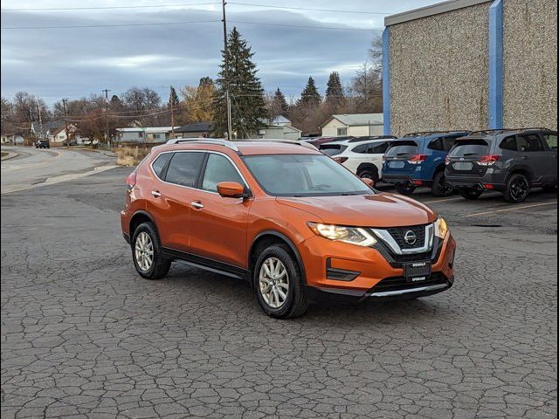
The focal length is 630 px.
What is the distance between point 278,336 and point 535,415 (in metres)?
2.23

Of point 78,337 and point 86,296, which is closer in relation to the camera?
point 78,337

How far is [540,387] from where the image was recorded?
13.6ft

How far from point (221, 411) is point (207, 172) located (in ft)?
11.6

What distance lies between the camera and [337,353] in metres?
4.89

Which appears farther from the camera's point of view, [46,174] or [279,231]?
[46,174]

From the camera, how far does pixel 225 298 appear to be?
670 cm

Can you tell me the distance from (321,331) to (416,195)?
43.2 ft

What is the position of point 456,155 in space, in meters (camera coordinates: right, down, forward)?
(4.26, -1.29, 15.22)

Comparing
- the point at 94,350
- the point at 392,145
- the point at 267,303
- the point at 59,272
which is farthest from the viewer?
the point at 392,145

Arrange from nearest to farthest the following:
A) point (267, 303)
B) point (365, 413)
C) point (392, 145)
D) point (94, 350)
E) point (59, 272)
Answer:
point (365, 413)
point (94, 350)
point (267, 303)
point (59, 272)
point (392, 145)

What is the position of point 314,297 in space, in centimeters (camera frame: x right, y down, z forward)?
(31, 77, 551)

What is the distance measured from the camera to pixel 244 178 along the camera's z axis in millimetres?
6422

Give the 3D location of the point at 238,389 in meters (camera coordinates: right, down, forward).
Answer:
(-0.27, 1.19, 4.16)

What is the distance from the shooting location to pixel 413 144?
17109 millimetres

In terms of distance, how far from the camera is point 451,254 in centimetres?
601

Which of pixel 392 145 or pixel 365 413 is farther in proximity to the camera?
pixel 392 145

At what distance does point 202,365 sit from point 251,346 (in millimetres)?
574

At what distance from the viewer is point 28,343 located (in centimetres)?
495

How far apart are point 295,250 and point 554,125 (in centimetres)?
2074

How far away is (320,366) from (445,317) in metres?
1.79

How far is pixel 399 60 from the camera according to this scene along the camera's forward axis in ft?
101

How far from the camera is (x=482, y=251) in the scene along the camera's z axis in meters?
9.33
